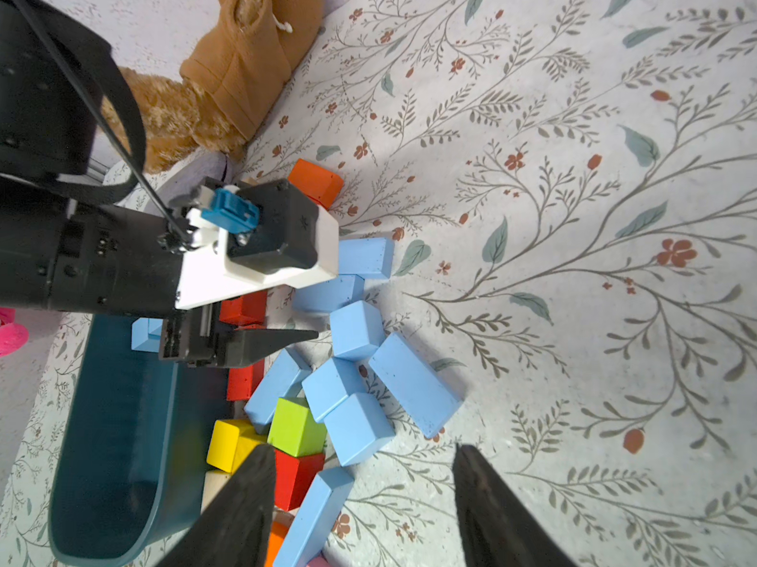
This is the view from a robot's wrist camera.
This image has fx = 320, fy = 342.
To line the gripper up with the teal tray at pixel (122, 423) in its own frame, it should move 0.260 meters to the left and 0.189 meters down.
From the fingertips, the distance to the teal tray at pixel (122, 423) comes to 0.367 meters.
